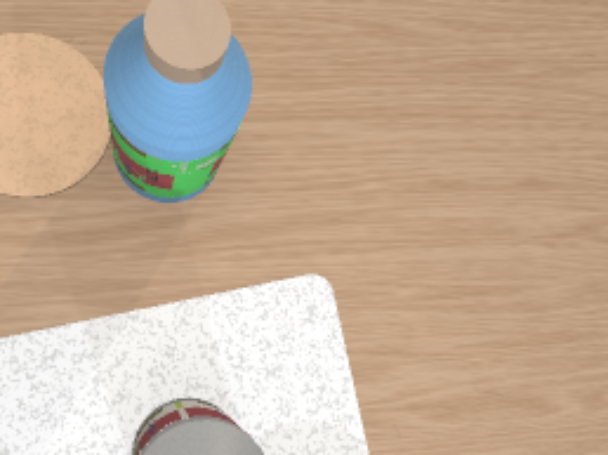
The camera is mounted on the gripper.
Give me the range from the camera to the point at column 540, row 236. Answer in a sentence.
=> The point at column 540, row 236 sits 0.409 m from the camera.
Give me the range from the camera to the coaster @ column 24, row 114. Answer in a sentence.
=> The coaster @ column 24, row 114 sits 0.331 m from the camera.
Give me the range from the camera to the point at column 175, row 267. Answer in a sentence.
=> The point at column 175, row 267 sits 0.343 m from the camera.
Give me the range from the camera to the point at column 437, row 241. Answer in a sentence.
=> The point at column 437, row 241 sits 0.389 m from the camera.
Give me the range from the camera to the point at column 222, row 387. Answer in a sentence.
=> The point at column 222, row 387 sits 0.338 m from the camera.
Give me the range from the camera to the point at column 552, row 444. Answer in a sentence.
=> The point at column 552, row 444 sits 0.387 m from the camera.
